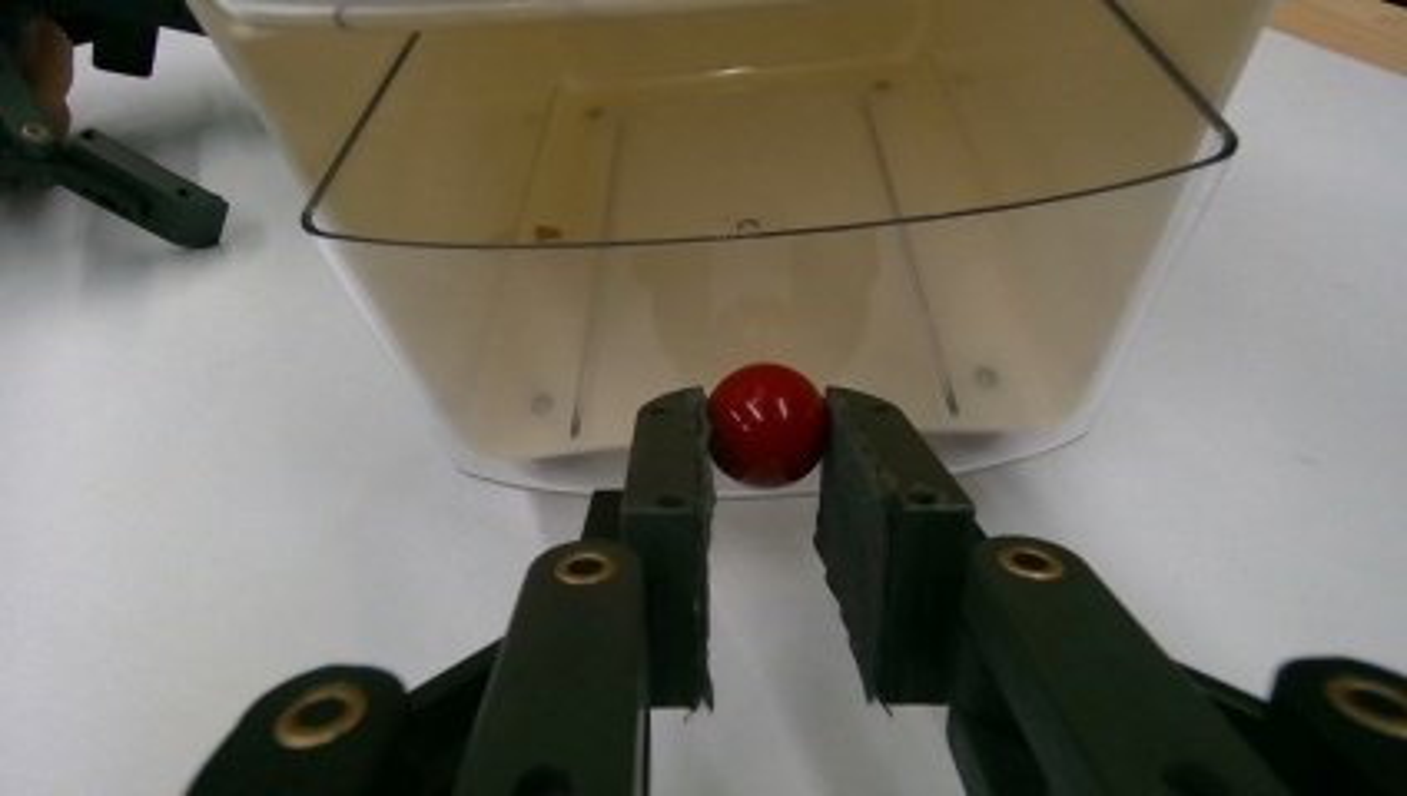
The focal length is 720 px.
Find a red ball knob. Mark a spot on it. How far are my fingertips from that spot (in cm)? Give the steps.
Where the fingertips would meet: pixel (759, 439), depth ≈ 11.2 cm
Red ball knob: pixel (768, 426), depth ≈ 9.5 cm
Forward = object depth − fingertip depth = 9.5 − 11.2 = -1.7 cm
Right of the fingertips ≈ 0.0 cm
Down from the fingertips ≈ -0.3 cm
Distance = √(forward² + right² + down²) = √((-1.7)² + 0.0² + (-0.3)²) = 1.7 cm
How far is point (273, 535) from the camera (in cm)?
16.1
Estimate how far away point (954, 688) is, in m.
0.07
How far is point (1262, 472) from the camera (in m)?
0.15
